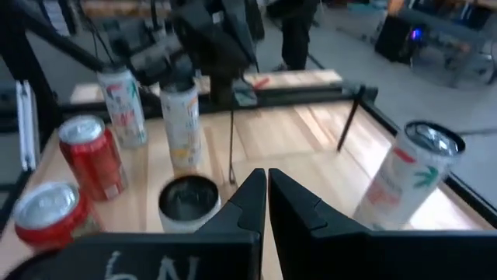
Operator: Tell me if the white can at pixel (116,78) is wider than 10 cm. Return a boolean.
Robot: false
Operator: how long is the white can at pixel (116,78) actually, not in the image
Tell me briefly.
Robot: Roughly 15.1 cm at its longest.
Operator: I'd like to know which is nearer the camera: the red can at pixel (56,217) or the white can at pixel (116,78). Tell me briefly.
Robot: Closer: the red can
